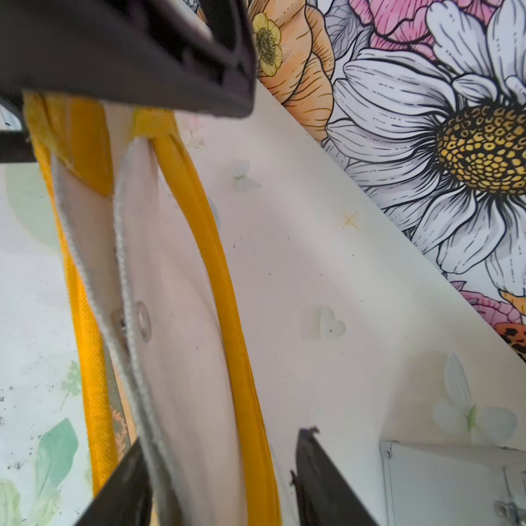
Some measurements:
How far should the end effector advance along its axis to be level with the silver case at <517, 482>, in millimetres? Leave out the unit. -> 42
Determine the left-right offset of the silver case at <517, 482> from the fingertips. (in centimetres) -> 17.1 to the right
